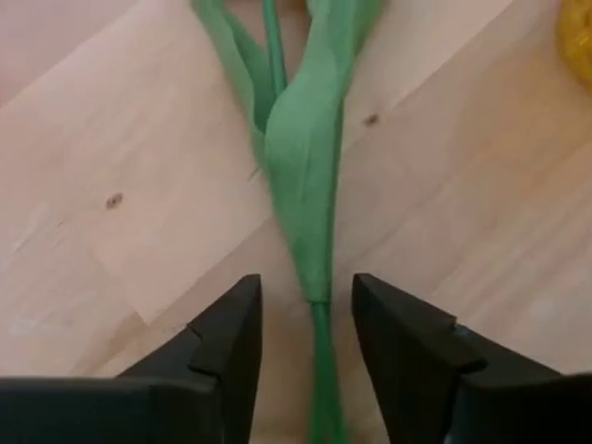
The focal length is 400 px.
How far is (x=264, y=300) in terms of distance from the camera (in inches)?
4.66

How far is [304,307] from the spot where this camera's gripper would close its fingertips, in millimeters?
9

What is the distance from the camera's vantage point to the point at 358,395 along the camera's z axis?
11.2 cm

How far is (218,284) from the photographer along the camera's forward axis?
4.71 inches

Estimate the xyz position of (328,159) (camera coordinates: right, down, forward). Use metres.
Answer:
(0.009, -0.018, 0.117)

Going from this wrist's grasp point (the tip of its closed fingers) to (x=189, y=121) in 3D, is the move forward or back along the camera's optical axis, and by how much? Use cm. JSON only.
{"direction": "forward", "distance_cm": 2.3}

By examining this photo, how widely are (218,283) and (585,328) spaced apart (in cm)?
10.5

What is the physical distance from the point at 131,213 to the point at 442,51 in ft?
0.384

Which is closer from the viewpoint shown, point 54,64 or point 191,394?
point 191,394

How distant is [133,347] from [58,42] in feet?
0.375

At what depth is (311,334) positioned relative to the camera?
0.116 m

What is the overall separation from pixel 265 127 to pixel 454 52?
7.0 cm

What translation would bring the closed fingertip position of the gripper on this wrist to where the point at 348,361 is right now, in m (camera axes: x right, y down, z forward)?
(0.013, 0.019, 0.004)

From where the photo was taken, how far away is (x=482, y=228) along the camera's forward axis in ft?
0.406

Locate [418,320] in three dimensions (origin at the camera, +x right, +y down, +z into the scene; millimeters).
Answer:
(23, 18, 76)

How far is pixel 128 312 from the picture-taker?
11.7 cm

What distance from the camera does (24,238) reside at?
0.403ft

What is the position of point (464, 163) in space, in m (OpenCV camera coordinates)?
(0.052, -0.018, 0.129)

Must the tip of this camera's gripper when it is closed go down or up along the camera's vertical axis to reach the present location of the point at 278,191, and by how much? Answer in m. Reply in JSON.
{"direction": "up", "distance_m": 0.029}

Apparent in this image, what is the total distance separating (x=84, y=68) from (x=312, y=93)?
0.279 ft

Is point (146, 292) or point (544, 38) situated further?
point (544, 38)

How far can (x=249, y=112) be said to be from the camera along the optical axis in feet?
0.424

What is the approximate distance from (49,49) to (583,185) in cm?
18.6

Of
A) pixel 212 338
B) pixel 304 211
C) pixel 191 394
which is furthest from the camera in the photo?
pixel 304 211

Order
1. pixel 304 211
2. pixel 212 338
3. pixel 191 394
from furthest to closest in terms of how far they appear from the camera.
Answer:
1. pixel 304 211
2. pixel 212 338
3. pixel 191 394

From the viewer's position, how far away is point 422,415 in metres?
0.068
